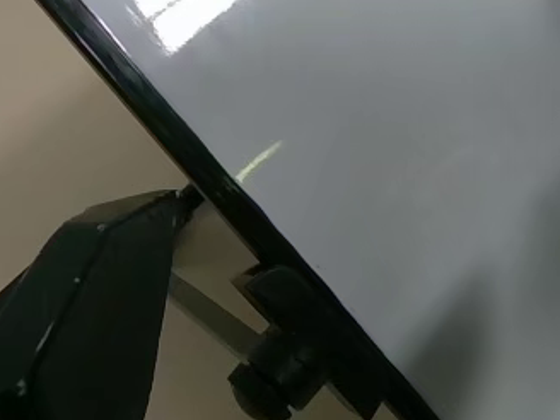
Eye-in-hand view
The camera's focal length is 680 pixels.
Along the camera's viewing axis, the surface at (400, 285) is 10.4 centimeters out.
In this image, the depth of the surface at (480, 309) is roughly 10.9 centimeters.
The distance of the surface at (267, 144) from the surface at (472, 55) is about 4.1 centimeters.
